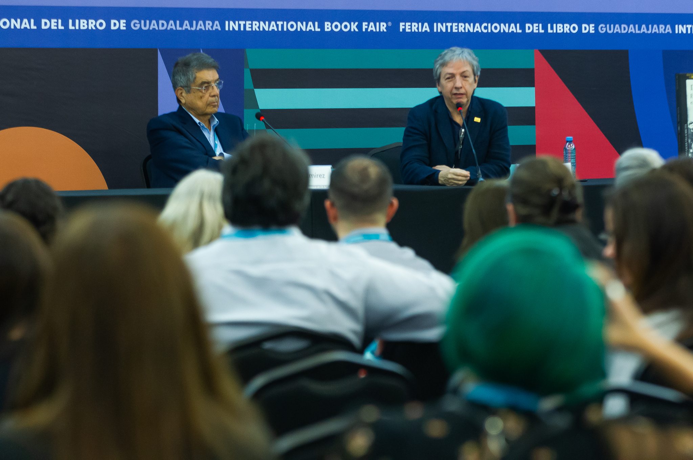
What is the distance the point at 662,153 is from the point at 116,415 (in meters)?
10.0

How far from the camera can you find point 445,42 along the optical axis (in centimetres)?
1030

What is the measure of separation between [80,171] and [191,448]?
8272mm

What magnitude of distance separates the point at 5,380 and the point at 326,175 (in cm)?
495

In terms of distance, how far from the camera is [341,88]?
10344mm

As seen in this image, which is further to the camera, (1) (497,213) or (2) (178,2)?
(2) (178,2)

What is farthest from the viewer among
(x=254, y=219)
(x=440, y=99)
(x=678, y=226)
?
(x=440, y=99)

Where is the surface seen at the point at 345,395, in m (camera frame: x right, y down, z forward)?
(0.00, 0.25, 2.12)

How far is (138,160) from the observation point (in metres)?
9.70

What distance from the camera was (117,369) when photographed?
1.37 meters

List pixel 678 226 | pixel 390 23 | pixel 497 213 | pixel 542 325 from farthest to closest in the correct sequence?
pixel 390 23
pixel 497 213
pixel 678 226
pixel 542 325

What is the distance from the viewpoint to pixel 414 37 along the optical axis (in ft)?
33.6

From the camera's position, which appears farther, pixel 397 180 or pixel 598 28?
pixel 598 28

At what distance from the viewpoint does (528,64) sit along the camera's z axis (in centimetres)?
1064

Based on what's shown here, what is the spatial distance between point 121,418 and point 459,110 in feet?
22.6

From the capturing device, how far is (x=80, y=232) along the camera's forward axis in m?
1.38

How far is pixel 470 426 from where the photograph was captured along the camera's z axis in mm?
1563

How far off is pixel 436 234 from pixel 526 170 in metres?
3.22

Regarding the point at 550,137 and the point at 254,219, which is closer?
the point at 254,219

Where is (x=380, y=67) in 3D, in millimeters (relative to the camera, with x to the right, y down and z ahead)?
(250, -1181, 10305)

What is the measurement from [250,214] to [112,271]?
1.78 meters

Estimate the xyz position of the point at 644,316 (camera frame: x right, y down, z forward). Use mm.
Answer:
(501, 146, 2385)

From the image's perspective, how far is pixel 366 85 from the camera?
10.4m
